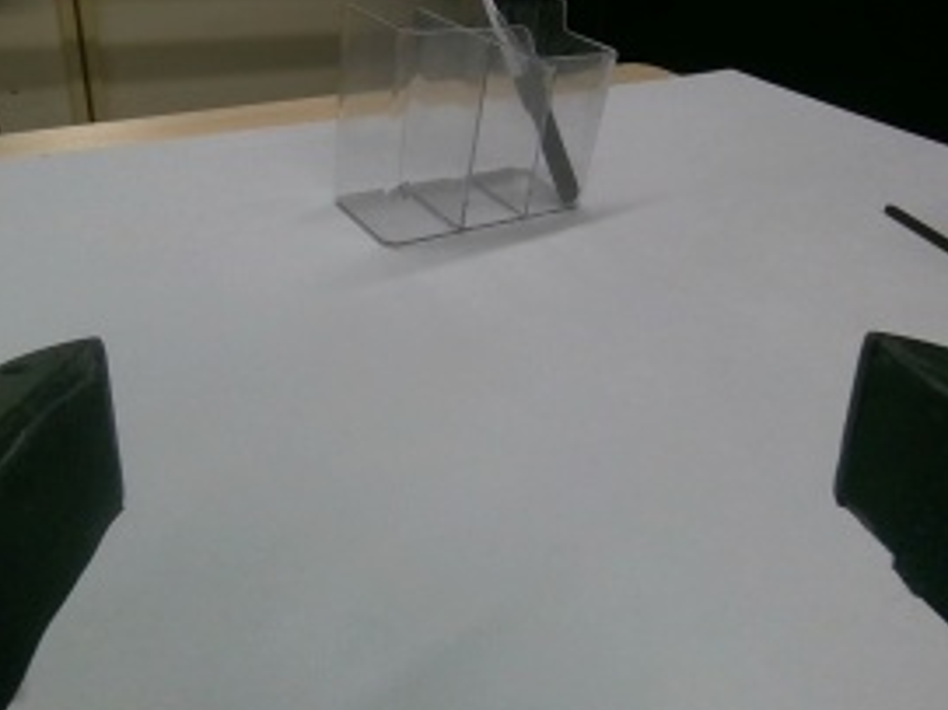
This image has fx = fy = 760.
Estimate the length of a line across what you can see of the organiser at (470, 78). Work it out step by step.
Actual size ≈ 13.3 cm
Opposite edges: (337, 118), (599, 118)
Size in the image = 599 − 337 = 262 px
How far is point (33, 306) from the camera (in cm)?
29.5
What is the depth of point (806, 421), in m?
0.281
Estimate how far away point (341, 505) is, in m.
0.226
